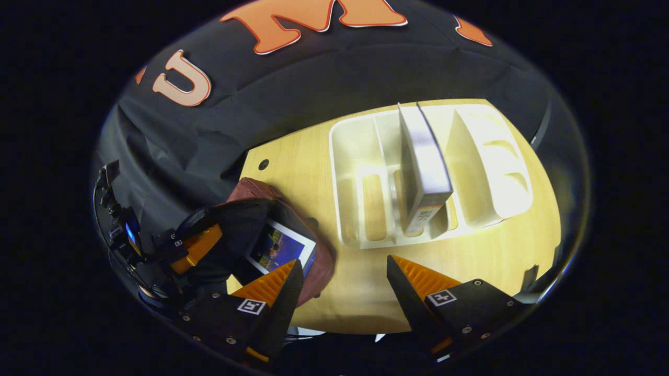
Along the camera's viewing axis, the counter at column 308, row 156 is 54.6 cm out.
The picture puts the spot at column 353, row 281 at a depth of 33.6 cm.
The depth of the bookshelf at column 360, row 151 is 36.0 cm.
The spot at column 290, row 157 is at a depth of 57.7 cm.
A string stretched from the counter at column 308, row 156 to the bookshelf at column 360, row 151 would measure 23.9 cm.
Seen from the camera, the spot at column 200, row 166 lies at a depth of 57.2 cm.
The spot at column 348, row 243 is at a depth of 28.4 cm.
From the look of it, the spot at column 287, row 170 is 55.5 cm from the camera.
